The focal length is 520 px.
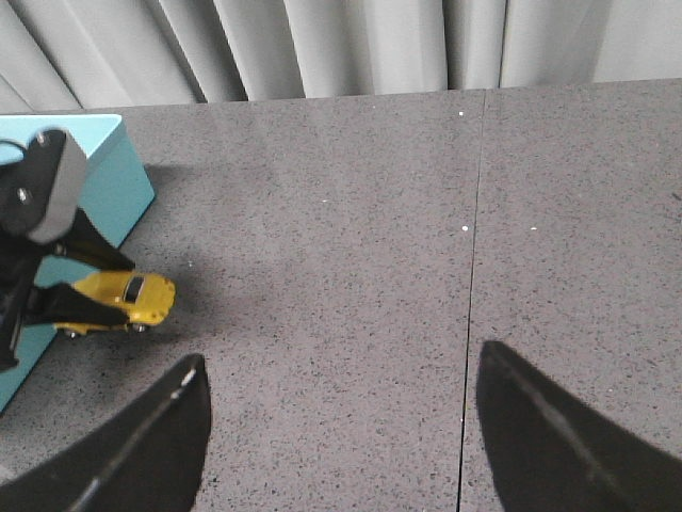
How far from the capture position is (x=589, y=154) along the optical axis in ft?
1.689

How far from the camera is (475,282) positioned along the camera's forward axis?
0.436 m

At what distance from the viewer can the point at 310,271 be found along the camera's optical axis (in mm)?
479

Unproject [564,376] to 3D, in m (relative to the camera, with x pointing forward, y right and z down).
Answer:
(0.368, 0.158, 0.092)

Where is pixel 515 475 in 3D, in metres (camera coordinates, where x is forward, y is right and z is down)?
(0.095, 0.032, 0.041)

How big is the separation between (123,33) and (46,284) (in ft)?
1.219

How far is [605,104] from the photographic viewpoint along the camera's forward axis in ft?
1.844

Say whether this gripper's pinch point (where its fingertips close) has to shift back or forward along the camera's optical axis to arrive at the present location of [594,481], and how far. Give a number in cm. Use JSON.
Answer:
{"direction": "back", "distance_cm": 5.1}

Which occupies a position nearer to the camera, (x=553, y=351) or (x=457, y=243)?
(x=553, y=351)

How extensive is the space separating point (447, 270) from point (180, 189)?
0.323 metres

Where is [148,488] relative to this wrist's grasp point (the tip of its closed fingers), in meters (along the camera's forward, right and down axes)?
(-0.036, -0.032, 0.005)

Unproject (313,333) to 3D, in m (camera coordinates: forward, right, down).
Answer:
(0.431, -0.020, 0.074)

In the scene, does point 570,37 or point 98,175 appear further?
point 570,37

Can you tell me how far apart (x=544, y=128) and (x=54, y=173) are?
18.13 inches

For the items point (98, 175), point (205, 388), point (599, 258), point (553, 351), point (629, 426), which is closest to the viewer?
point (205, 388)

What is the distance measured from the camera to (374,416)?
373 millimetres

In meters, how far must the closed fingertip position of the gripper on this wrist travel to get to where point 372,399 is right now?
0.278

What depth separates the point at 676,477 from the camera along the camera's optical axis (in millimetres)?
65

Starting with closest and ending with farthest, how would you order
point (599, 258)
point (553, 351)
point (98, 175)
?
point (553, 351) → point (599, 258) → point (98, 175)

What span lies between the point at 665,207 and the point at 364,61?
37.6 cm

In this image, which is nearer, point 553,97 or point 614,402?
point 614,402

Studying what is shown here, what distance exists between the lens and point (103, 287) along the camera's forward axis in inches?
16.18

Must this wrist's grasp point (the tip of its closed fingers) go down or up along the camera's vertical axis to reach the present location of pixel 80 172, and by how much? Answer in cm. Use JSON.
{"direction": "up", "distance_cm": 7.7}

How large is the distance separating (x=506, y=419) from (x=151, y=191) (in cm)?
55.2

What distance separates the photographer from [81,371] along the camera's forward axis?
0.448 metres

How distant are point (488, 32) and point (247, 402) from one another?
0.461 meters

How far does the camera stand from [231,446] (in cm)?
37.8
